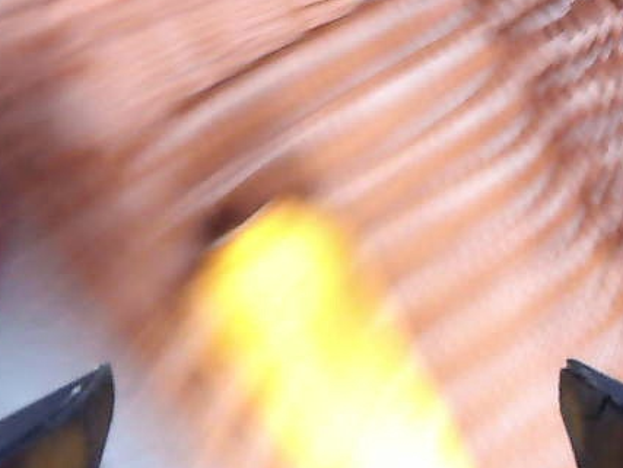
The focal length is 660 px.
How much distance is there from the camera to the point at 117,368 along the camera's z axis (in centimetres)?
25.4

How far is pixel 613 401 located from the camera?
103mm

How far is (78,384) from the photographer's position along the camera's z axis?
11.5 cm

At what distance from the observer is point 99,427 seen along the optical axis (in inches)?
4.08

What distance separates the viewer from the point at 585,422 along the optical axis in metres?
0.101

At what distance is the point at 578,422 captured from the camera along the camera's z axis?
0.338 ft
